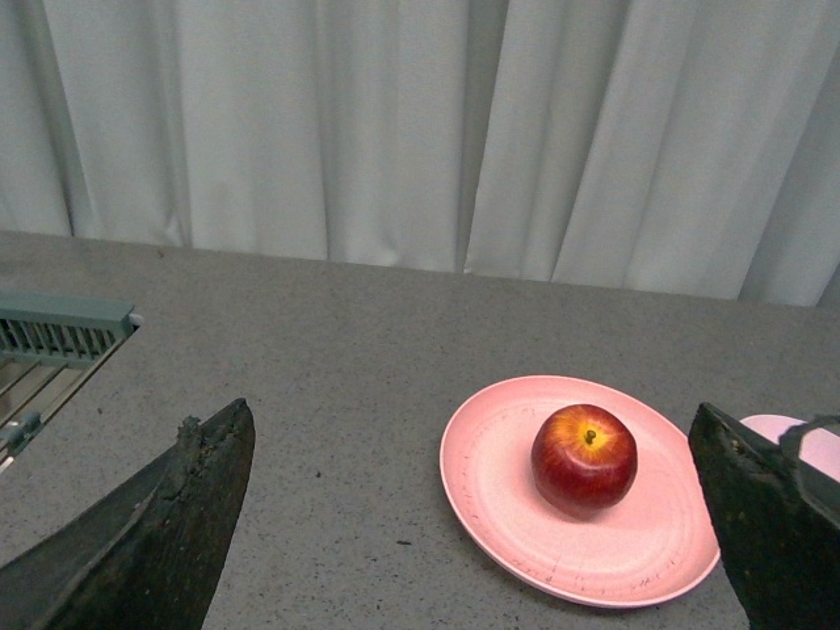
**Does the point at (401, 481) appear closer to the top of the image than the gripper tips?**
no

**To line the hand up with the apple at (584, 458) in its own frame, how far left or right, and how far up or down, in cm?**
right: 11.1 cm and down: 21.0 cm

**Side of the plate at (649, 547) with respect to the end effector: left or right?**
right

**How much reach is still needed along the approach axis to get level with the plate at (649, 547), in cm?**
17.8 cm

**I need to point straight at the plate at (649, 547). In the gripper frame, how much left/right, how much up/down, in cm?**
right: 16.5 cm and down: 27.9 cm

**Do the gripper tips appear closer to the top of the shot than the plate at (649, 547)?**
yes

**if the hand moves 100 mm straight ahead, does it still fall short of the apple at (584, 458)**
yes

